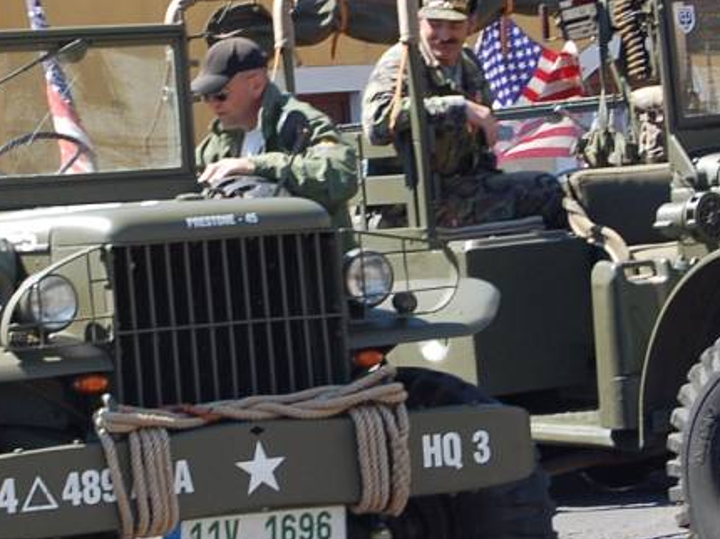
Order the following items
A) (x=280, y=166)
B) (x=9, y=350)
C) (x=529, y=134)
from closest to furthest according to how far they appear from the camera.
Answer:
1. (x=9, y=350)
2. (x=280, y=166)
3. (x=529, y=134)

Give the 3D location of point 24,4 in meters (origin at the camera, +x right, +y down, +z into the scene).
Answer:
(-2.18, -1.72, 25.72)

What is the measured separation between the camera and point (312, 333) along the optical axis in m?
10.1

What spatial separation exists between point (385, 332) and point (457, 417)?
0.35 m

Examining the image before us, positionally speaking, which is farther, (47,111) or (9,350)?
(47,111)

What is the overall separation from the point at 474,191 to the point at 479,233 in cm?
24

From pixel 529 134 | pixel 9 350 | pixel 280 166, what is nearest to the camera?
pixel 9 350

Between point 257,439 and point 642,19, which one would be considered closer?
point 257,439

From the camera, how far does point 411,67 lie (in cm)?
1322

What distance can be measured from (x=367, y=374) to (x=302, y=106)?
6.05ft

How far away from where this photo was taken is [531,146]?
15.1 m

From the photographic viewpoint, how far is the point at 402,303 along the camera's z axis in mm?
10425

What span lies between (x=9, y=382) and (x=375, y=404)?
0.97 m

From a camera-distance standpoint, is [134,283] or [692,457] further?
[692,457]

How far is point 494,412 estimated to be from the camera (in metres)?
10.2

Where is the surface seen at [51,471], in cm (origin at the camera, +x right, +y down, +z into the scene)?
(-73, 48, 936)

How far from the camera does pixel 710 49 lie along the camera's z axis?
518 inches

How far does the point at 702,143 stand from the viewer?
42.8 ft

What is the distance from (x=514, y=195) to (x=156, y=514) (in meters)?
4.25

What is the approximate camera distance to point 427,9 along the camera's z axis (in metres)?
13.5

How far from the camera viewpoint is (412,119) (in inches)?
523

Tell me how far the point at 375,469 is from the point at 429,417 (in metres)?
0.26

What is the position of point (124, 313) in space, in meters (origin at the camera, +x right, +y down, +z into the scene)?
(-0.58, 0.11, 9.76)
